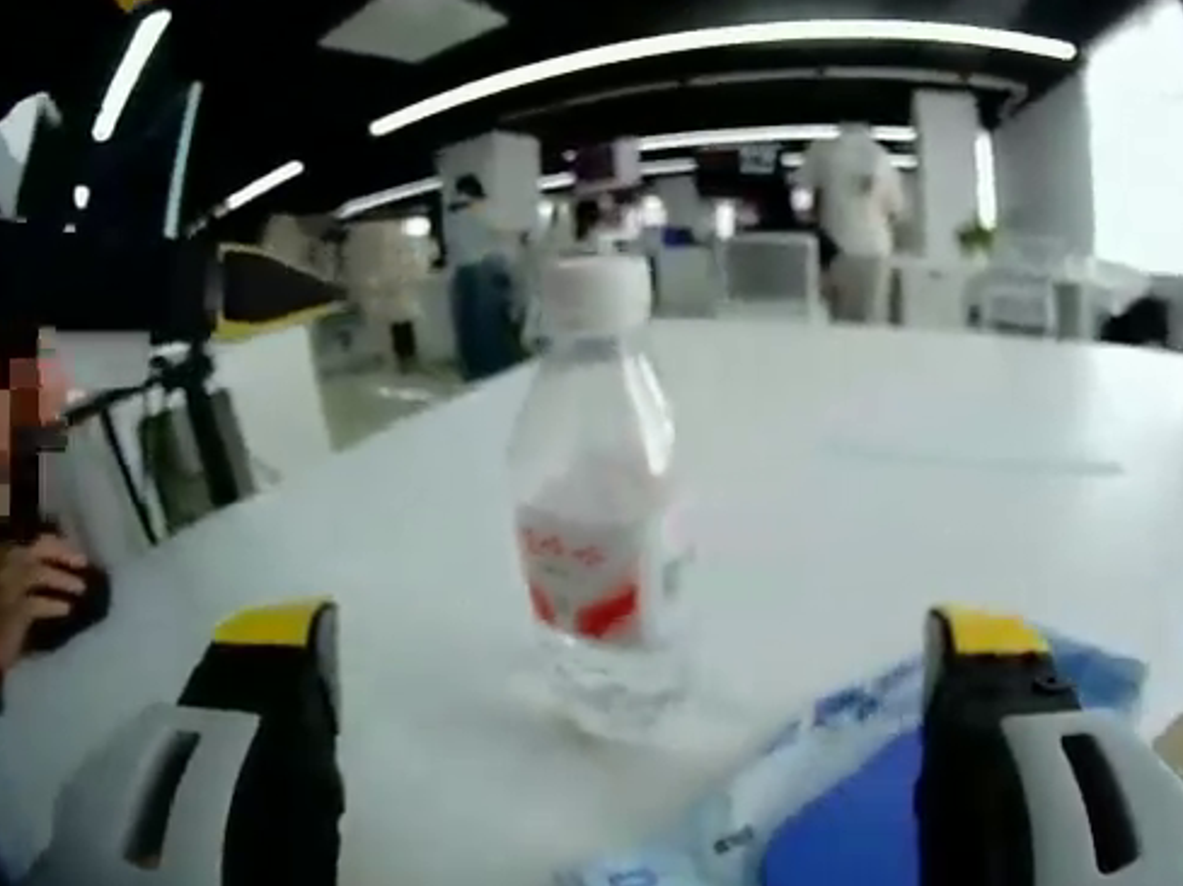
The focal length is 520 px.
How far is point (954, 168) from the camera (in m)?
4.11
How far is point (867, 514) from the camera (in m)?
0.31
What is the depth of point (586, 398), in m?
0.14
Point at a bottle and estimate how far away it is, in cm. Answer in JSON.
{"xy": [601, 550], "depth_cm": 13.5}
